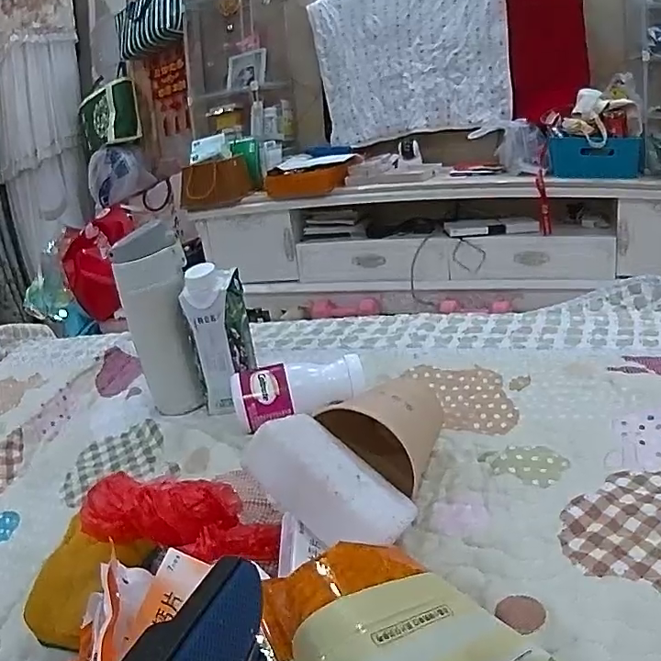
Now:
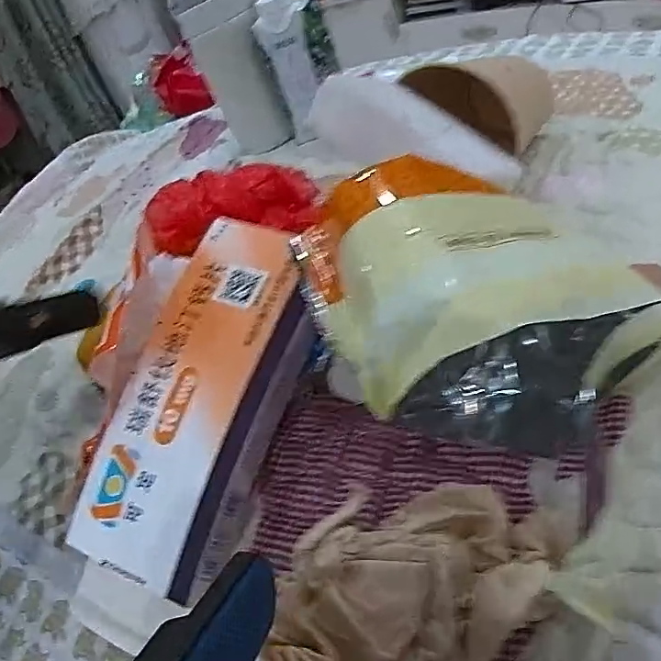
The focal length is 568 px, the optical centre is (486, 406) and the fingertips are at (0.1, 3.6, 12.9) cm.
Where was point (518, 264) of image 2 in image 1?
[429, 648]
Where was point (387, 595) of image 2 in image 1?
out of view
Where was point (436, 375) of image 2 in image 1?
out of view
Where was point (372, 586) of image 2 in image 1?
out of view
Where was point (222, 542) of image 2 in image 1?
out of view
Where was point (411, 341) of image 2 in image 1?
out of view
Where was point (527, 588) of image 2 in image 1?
out of view
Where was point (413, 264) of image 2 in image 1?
[357, 658]
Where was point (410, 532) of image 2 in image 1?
out of view
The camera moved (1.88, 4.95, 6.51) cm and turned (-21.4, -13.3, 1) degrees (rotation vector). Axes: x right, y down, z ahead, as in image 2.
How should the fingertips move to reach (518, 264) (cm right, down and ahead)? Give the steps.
Match in image 1: (429, 648)
Lens distortion: too large to triangulate
Estimated depth ≈ 14.3 cm
Right of the camera = (x - centre x) * depth / focal length = (518 - 486) * 14.3 / 568 = 0.8 cm
Down from the camera = (y - centre y) * depth / focal length = (264 - 406) * 14.3 / 568 = -3.6 cm
Offset = (right, down, depth) - fingertips = (0.8, -3.6, 14.3) - (0.1, 3.6, 12.9) = (0.7, -7.2, 1.4) cm
Between the fingers? no
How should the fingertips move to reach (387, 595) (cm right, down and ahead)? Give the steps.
Match in image 1: out of view, so can't triangulate
Estimated depth ≈ 12.2 cm
Right of the camera ≈ -2.2 cm
Down from the camera ≈ 4.3 cm
Offset = (right, down, depth) - fingertips = (-2.2, 4.3, 12.2) - (0.1, 3.6, 12.9) = (-2.3, 0.7, -0.7) cm
Between the fingers? maybe
